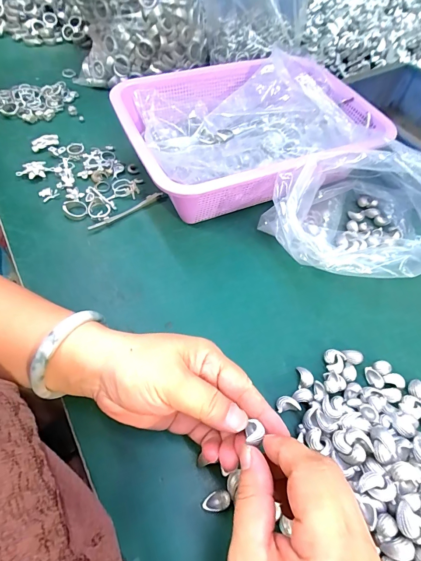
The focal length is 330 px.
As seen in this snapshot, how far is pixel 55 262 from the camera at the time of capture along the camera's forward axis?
1.173ft

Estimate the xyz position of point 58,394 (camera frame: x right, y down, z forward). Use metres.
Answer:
(-0.111, 0.083, 0.239)

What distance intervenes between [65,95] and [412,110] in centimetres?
56.1

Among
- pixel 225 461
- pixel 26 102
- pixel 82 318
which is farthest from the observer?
pixel 26 102

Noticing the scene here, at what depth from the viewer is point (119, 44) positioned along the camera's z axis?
19.34 inches

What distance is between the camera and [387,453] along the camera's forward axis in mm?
237

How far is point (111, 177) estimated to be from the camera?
0.431m

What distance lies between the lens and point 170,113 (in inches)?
17.36

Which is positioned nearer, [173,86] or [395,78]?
[173,86]

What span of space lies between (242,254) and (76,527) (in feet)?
0.911

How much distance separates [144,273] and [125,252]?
35 millimetres

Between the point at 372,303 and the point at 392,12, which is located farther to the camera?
the point at 392,12

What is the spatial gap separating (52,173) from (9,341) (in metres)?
0.275

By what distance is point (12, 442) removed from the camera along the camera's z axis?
0.175 metres

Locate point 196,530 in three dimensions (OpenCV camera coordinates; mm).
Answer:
(-10, 176, 232)

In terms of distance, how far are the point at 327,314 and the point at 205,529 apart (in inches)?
8.53

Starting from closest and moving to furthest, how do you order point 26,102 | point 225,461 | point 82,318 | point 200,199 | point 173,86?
point 225,461, point 82,318, point 200,199, point 173,86, point 26,102

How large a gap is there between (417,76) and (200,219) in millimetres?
431

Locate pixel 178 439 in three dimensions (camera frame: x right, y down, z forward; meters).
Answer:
(-0.026, 0.128, 0.266)

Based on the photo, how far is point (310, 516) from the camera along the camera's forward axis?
0.150 meters

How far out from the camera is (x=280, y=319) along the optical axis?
0.332 m

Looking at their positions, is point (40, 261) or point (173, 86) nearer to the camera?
point (40, 261)

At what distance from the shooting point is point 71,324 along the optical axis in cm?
22.8
